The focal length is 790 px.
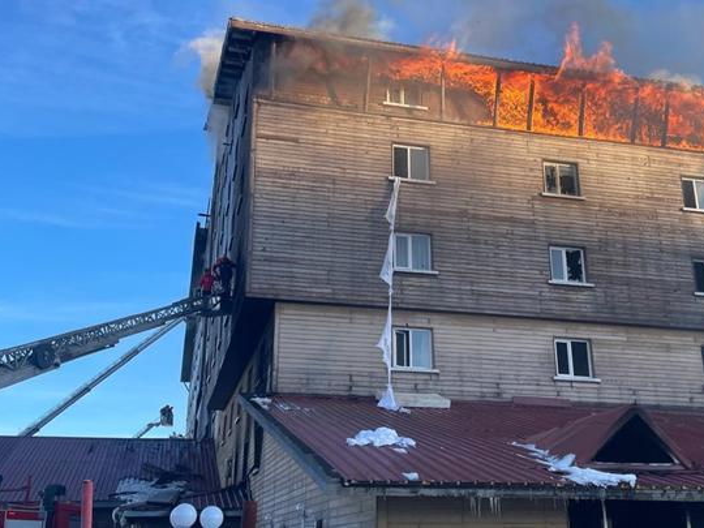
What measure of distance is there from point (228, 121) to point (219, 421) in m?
12.5

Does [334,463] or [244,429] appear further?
[244,429]

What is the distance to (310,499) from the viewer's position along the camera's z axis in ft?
49.1

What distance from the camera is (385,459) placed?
13.1 m

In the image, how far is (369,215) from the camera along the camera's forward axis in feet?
73.8

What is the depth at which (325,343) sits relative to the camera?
21.0 m

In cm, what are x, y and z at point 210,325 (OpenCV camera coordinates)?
(-646, 280, 3639)

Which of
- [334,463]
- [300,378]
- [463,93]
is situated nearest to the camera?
[334,463]

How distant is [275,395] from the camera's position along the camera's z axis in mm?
19714

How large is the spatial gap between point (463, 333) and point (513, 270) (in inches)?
98.0

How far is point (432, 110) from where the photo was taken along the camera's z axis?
24.6m

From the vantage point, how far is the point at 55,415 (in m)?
48.1

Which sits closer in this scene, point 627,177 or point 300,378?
point 300,378

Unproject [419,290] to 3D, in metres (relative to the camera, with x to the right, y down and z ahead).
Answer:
(1.87, 0.73, 21.97)

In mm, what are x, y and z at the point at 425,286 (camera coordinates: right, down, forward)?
(2062, 620, 22069)

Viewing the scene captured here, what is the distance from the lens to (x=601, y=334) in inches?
901

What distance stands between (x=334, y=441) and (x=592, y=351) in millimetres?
11066

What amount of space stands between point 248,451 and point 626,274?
12.3 metres

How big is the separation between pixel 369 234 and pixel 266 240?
293cm

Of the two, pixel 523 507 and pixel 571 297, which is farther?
pixel 571 297

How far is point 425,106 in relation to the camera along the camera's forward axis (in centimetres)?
2459

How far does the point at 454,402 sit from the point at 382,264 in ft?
13.9

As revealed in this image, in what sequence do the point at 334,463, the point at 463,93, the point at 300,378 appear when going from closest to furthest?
the point at 334,463, the point at 300,378, the point at 463,93
